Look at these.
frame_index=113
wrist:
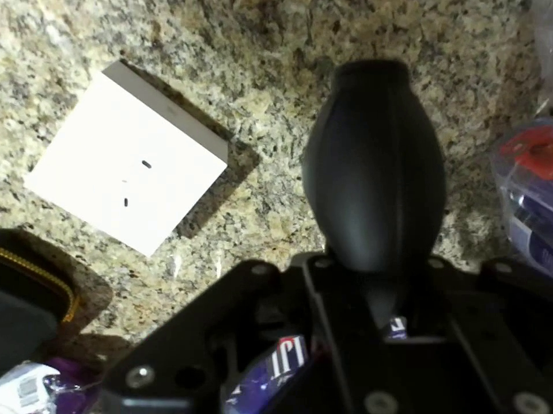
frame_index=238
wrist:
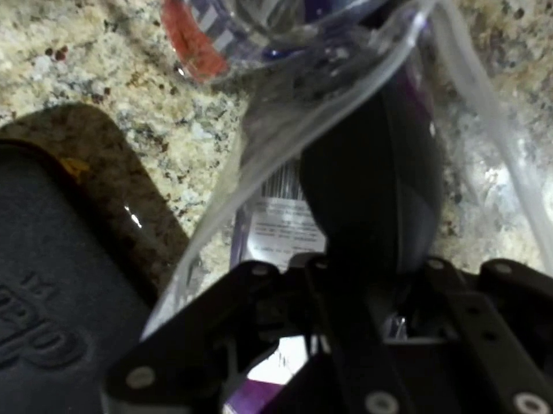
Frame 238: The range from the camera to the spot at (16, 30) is 20.9 cm.
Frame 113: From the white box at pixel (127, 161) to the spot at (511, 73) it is 30.0 cm.
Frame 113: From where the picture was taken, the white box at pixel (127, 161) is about 28.8 cm away.
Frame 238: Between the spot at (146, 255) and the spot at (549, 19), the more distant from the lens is the spot at (146, 255).
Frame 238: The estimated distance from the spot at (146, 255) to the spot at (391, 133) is 17.5 cm.
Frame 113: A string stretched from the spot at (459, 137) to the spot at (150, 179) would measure 25.3 cm.
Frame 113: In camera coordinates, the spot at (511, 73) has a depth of 33.3 cm.
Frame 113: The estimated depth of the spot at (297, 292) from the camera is 12.2 cm.
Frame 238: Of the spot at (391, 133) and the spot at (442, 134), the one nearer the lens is the spot at (391, 133).
